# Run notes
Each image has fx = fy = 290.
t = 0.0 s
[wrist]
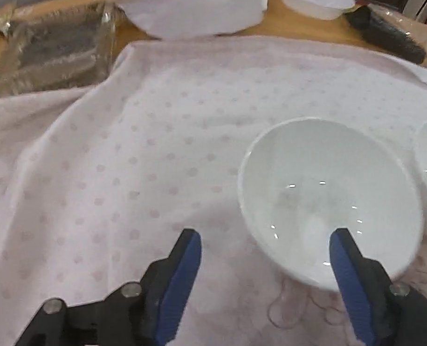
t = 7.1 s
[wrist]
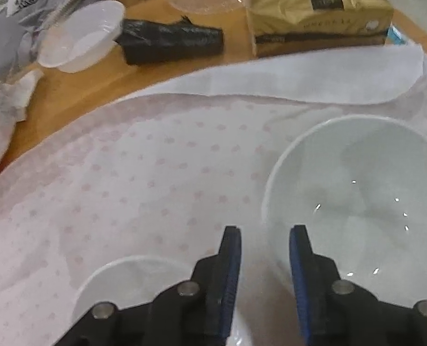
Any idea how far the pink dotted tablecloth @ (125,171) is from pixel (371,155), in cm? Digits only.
20.7
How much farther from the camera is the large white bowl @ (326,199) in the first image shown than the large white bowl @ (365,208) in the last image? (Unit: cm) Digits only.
4.1
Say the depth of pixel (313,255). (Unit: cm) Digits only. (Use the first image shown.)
18.9
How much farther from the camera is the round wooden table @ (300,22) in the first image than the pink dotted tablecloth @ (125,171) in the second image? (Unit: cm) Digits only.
12.1
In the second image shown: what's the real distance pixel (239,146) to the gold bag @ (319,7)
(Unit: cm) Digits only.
16.0
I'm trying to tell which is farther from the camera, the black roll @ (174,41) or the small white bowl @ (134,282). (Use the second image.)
black roll
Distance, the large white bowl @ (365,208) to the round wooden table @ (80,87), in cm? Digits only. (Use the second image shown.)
34.6
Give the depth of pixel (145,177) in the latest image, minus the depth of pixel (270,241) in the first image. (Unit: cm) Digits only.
6.2
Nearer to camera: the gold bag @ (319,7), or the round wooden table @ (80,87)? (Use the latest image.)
gold bag
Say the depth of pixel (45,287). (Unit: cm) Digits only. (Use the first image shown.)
16.9
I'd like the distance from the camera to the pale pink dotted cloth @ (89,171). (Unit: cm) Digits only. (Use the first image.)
22.1
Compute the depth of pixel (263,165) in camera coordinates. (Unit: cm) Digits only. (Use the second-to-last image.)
18.0
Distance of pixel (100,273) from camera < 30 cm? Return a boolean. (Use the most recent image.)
true
